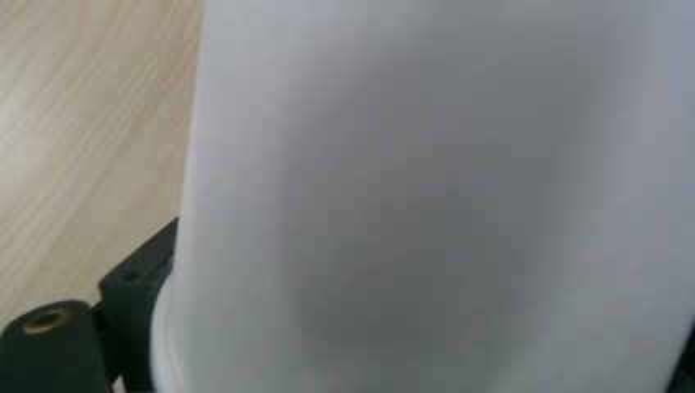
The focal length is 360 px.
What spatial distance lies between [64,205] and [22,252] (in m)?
0.029

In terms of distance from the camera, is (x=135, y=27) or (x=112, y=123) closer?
(x=112, y=123)

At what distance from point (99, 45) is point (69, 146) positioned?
0.083m

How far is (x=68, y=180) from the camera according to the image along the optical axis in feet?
0.647

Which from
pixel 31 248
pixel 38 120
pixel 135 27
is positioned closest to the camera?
pixel 31 248

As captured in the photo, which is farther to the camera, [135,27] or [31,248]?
[135,27]

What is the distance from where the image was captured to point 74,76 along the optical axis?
0.227 m

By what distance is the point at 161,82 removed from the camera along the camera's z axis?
0.764 ft

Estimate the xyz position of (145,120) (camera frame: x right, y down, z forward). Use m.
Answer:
(-0.126, -0.047, 0.219)

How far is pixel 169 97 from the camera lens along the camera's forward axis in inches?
8.99

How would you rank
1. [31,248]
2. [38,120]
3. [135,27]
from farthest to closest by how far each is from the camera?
1. [135,27]
2. [38,120]
3. [31,248]

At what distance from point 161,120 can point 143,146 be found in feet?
0.068

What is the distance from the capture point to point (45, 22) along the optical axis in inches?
9.61

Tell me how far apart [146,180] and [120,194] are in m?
0.015

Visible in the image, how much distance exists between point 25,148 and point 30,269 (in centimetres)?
7.5

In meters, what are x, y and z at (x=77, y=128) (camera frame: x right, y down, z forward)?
(-0.162, -0.041, 0.212)

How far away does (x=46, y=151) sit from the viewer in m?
0.203

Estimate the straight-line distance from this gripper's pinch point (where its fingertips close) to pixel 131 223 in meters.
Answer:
0.148

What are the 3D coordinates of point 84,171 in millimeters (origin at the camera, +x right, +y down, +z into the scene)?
(-150, -15, 201)

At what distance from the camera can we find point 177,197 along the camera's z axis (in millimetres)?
200

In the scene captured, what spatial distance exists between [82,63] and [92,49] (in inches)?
0.50

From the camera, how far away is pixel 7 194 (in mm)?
191

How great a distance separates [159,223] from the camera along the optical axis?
0.192m

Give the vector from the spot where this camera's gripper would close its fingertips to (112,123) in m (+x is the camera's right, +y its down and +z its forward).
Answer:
(-0.154, -0.052, 0.102)
